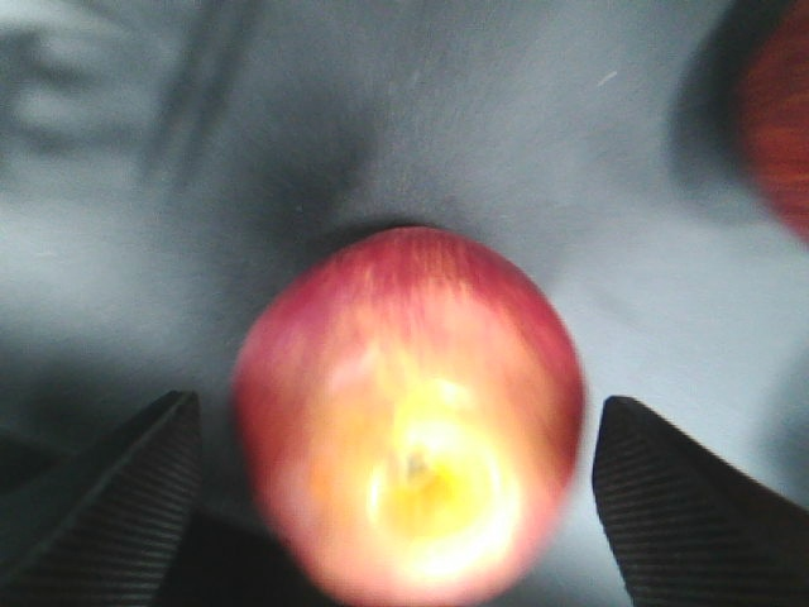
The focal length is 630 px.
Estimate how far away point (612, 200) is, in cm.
18.0
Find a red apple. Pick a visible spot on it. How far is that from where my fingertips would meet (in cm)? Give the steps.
Where the fingertips would meet: pixel (404, 436), depth ≈ 12.0 cm
Red apple: pixel (408, 391), depth ≈ 11.7 cm
Ahead = object depth - fingertip depth = 11.7 - 12.0 = -0.3 cm
Right of the fingertips ≈ 0.1 cm
Down from the fingertips ≈ -0.9 cm
Straight-line distance = sqrt(ahead^2 + right^2 + down^2) = sqrt((-0.3)^2 + 0.1^2 + (-0.9)^2) = 1.0 cm
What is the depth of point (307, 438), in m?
0.119
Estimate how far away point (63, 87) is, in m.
0.166
